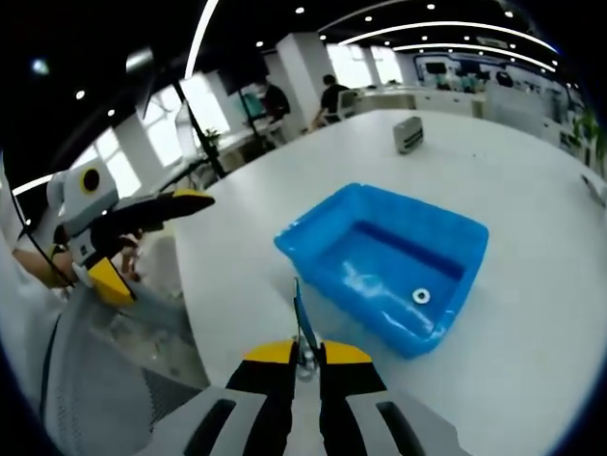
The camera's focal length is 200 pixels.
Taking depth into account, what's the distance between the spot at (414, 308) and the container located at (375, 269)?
0.058m
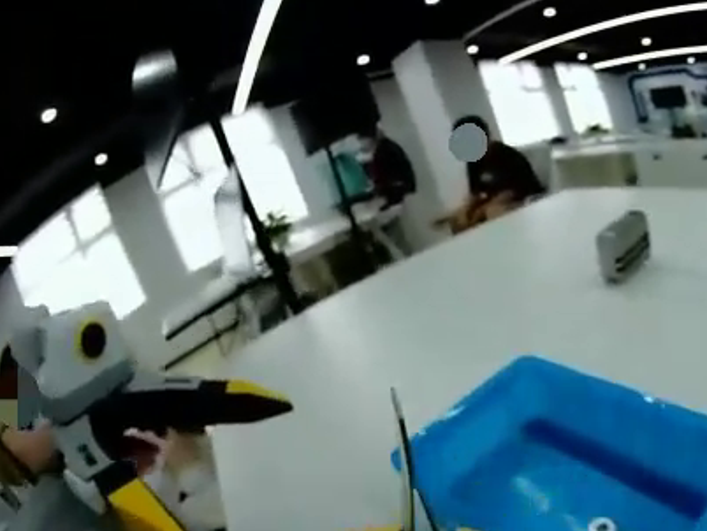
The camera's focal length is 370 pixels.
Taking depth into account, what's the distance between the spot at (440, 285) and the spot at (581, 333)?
0.304m
